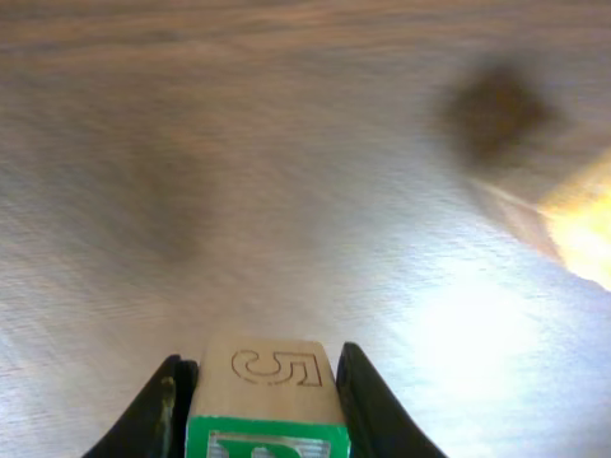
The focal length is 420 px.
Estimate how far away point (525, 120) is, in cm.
12.7
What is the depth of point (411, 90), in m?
0.121
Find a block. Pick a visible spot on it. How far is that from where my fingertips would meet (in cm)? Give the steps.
Where the fingertips would meet: pixel (248, 375), depth ≈ 9.5 cm
Block: pixel (265, 409), depth ≈ 7.7 cm
Forward = object depth - fingertip depth = 7.7 - 9.5 = -1.8 cm
Right of the fingertips ≈ 0.3 cm
Down from the fingertips ≈ 0.0 cm
Straight-line distance = sqrt(forward^2 + right^2 + down^2) = sqrt((-1.8)^2 + 0.3^2 + 0.0^2) = 1.8 cm
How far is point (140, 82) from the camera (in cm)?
11.2
